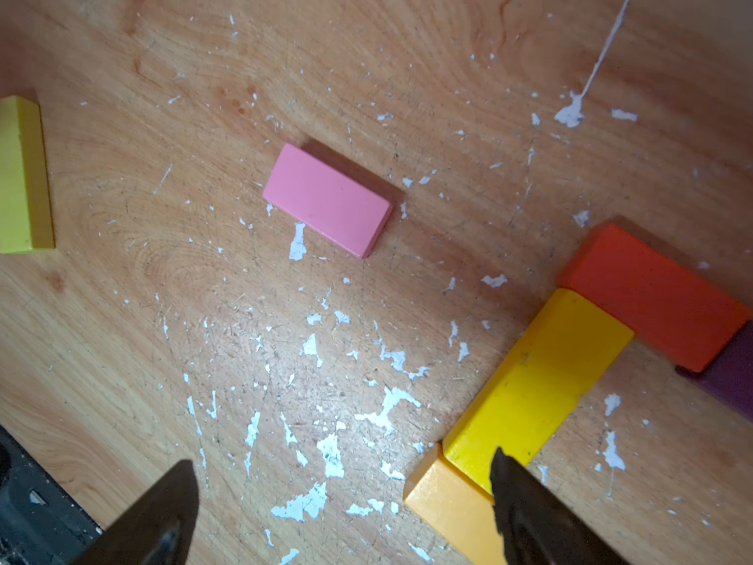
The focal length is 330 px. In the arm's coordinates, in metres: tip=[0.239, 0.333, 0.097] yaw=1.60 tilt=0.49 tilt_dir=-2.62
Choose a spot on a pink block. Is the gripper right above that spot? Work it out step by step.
Pink block: pixel (326, 198)
Where the gripper would land: (385, 384)
Offset right in the image ≈ -0.027 m
Offset up in the image ≈ 0.088 m
Image right, in the arm's axes = (cos(yaw), sin(yaw)) = (cos(1.60), sin(1.60)) = (-0.029, 1.000)
Image up, in the arm's axes = (-sin(yaw), cos(yaw)) = (-1.000, -0.029)
Move = offset right * image right + offset up * image up = -0.027 * (-0.029, 1.000) + 0.088 * (-1.000, -0.029) = (-0.087, -0.030) m
Goal = tip + move = (0.239, 0.333) + (-0.087, -0.030) = (0.152, 0.303) m
Length of the move = sqrt((-0.087)^2 + (-0.030)^2) = 0.092 m
Lined up (within 0.02 m)? 0.092 >= 0.02, so no
